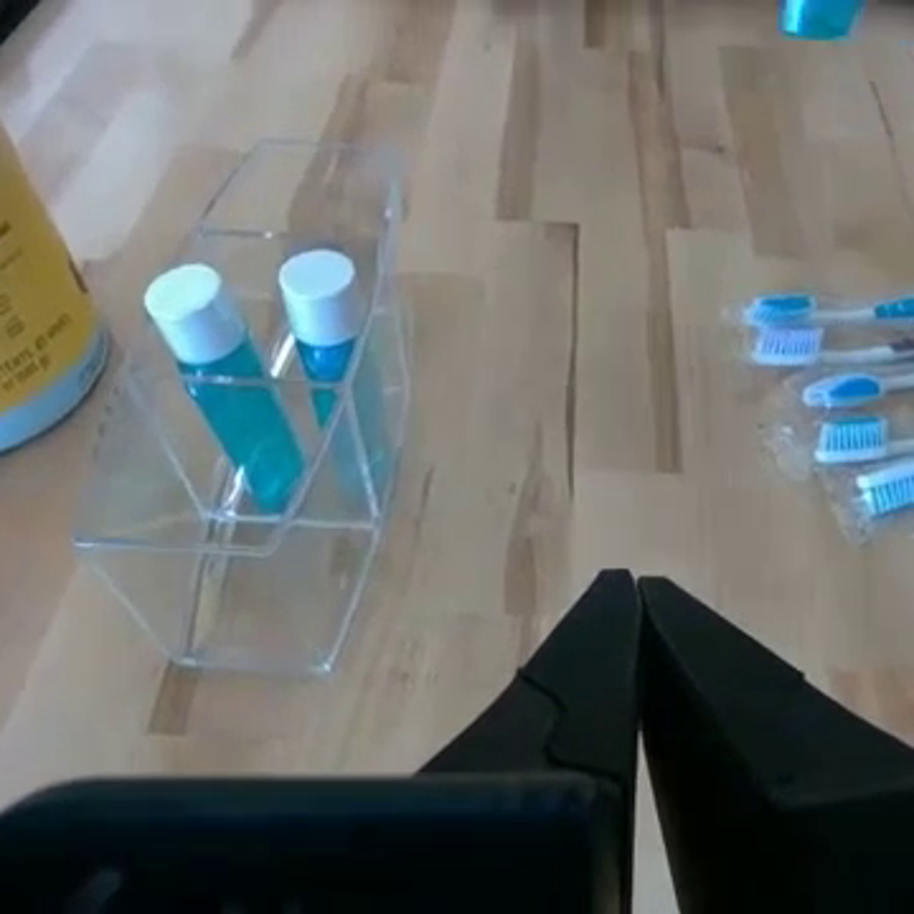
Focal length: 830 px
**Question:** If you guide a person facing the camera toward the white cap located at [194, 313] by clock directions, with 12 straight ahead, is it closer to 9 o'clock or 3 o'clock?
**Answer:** 3 o'clock.

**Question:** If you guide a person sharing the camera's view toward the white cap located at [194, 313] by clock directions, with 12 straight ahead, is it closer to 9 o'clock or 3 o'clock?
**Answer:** 9 o'clock.

